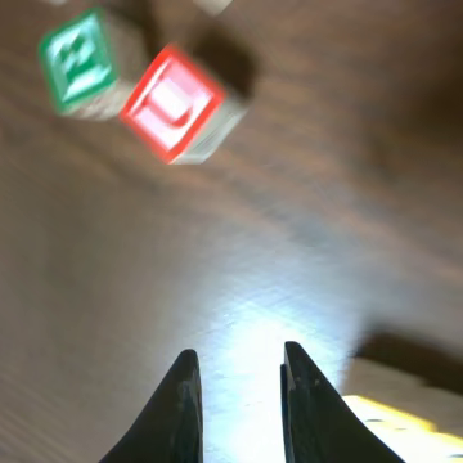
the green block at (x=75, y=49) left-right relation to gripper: left
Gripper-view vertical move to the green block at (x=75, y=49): up
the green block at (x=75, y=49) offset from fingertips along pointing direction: 10.4 centimetres
